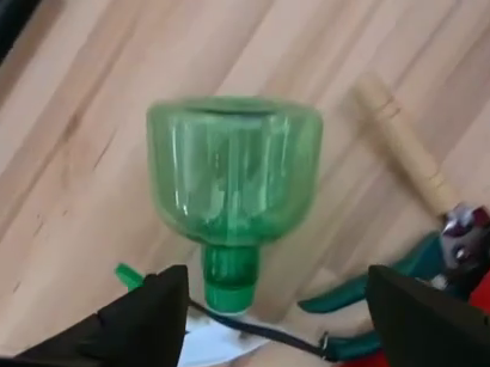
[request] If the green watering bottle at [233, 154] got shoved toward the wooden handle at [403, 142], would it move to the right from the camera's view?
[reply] yes
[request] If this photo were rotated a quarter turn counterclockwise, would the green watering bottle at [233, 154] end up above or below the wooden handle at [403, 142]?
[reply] below
